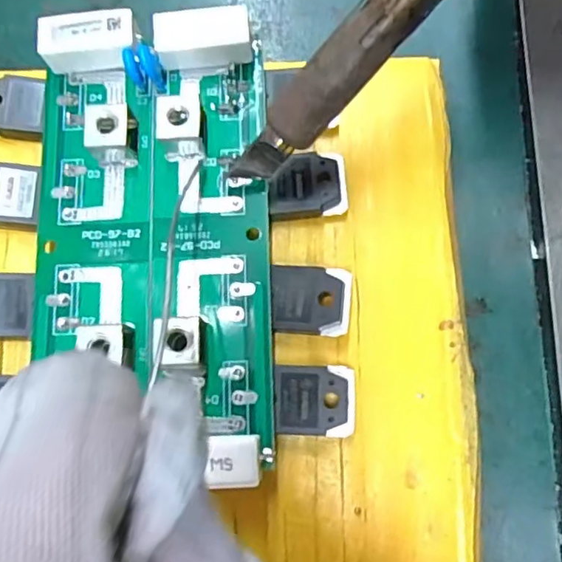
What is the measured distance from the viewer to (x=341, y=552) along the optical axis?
0.419 ft

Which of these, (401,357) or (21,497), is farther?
(401,357)

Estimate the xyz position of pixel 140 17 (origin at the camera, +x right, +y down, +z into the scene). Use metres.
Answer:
(-0.041, -0.077, 0.175)

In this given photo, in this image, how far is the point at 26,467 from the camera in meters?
0.065

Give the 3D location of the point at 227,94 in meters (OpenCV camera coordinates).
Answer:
(-0.013, -0.045, 0.143)

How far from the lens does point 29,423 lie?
7.2 centimetres

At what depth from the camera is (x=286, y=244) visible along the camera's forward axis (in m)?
0.143

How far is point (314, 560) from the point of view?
127 millimetres

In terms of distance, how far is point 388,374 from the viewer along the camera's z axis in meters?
0.136

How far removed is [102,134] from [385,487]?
0.333ft

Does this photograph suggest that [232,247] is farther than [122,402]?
Yes

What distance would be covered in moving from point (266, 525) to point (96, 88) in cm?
11.1

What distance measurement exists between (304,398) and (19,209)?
81 millimetres

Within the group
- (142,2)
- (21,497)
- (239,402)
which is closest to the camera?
(21,497)

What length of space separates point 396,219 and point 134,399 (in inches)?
3.51

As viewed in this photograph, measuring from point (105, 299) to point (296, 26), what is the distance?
9.9 centimetres

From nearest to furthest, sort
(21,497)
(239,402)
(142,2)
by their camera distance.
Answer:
(21,497)
(239,402)
(142,2)

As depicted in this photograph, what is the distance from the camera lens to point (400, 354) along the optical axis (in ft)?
0.450

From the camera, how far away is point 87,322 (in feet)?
0.434

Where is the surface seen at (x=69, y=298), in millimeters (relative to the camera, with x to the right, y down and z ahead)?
(-48, 4, 134)

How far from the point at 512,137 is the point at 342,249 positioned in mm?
63

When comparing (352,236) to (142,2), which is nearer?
(352,236)

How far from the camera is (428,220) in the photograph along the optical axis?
0.479ft
